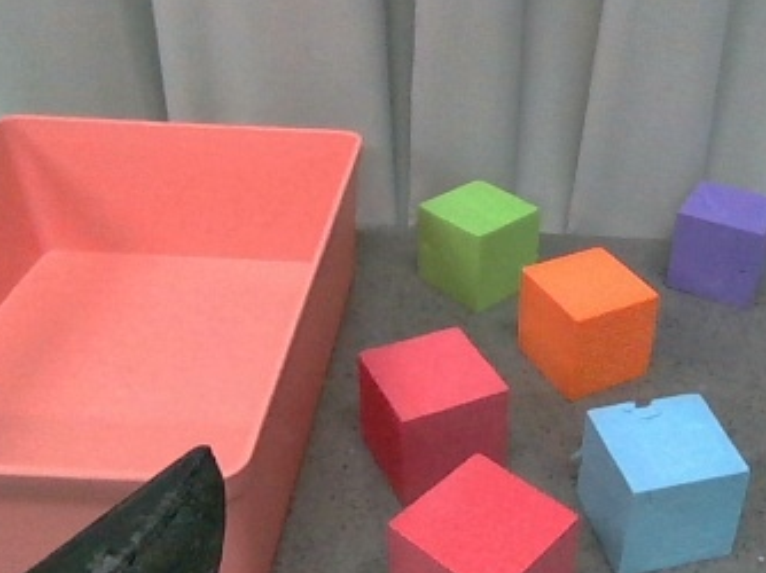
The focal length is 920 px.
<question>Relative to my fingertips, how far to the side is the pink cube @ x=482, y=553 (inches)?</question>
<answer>Close to 0.9 in left.</answer>
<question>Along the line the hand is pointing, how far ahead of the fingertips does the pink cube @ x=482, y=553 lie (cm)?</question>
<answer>19.9 cm forward.</answer>
